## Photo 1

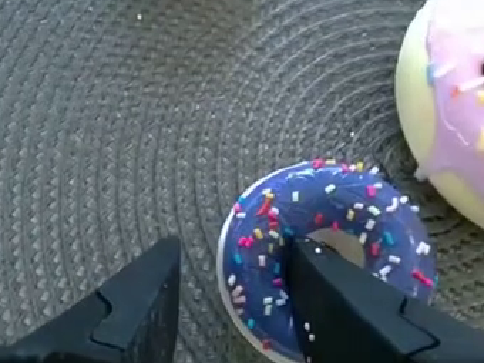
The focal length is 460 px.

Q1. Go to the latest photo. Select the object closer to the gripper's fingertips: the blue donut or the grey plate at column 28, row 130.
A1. The blue donut.

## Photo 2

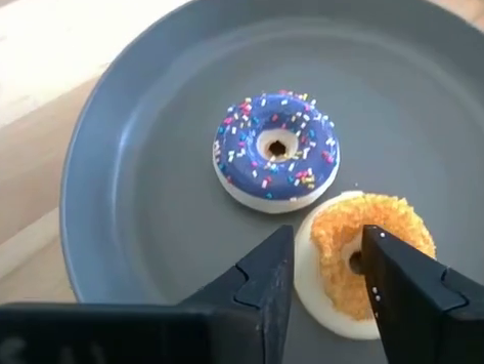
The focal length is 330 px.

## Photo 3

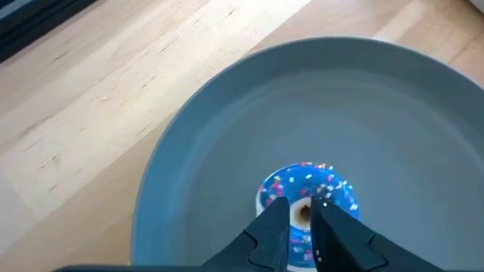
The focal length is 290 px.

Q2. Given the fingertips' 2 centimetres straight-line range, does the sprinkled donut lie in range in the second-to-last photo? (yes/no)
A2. No.

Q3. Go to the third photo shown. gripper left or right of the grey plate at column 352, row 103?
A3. Left.

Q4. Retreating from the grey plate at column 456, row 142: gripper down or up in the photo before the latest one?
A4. Down.

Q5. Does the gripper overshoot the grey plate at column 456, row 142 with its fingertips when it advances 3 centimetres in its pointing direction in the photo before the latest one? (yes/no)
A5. No.

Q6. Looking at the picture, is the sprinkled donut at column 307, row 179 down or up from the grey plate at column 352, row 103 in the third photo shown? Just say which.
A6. Down.

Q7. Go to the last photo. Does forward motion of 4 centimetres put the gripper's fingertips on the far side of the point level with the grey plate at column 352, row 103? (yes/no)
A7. No.

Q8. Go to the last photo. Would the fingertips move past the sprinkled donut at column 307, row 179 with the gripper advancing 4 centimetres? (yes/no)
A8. Yes.

